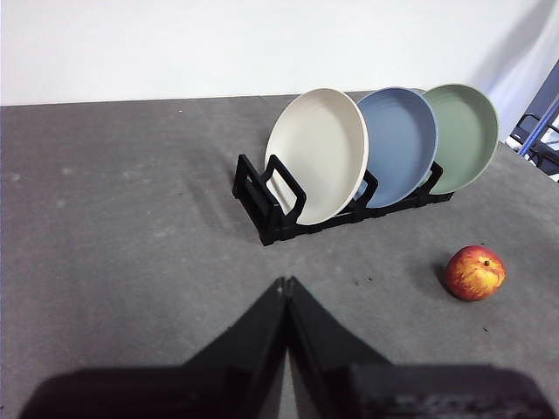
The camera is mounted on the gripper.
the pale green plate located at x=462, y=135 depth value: 70.8 cm
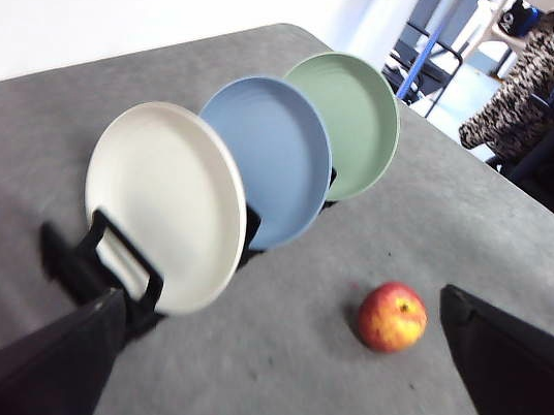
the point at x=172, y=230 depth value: 49.0 cm
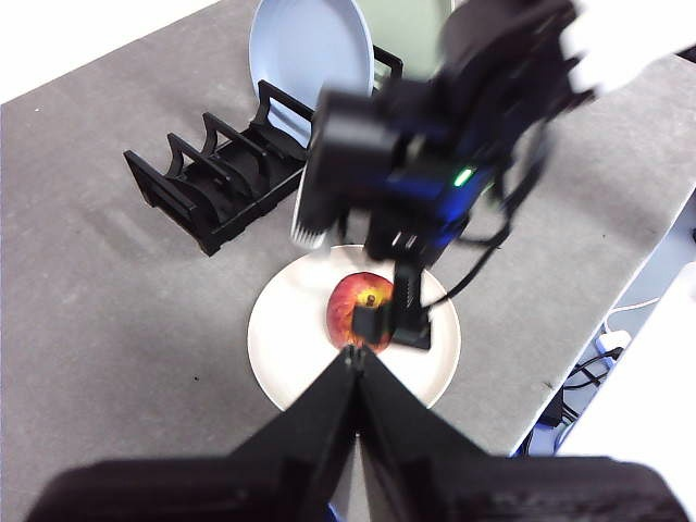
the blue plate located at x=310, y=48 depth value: 60.2 cm
